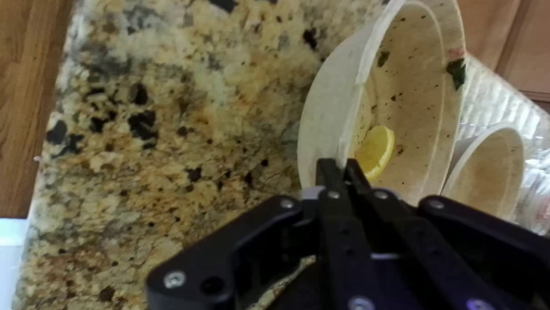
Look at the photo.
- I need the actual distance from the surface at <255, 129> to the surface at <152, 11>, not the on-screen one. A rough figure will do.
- About 11 cm.
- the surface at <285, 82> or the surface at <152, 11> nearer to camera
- Should be the surface at <152, 11>.
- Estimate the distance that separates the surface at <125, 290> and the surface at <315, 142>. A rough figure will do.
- Around 17 cm, point to point.
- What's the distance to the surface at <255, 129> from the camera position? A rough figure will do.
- It's about 26 cm away.
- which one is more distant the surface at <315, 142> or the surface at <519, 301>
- It's the surface at <315, 142>.
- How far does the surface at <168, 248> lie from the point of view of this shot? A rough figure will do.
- It's 24 cm away.
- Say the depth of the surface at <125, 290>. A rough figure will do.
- That's 23 cm.
